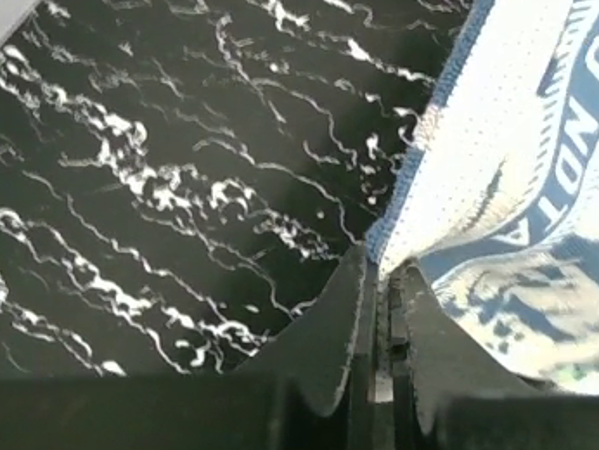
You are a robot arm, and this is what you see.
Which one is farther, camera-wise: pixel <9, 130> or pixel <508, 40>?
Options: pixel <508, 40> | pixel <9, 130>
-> pixel <9, 130>
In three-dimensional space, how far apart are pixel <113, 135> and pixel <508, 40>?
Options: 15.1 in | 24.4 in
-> 24.4 in
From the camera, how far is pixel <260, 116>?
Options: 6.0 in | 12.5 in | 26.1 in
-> 26.1 in
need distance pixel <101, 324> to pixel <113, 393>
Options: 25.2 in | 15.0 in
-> 25.2 in
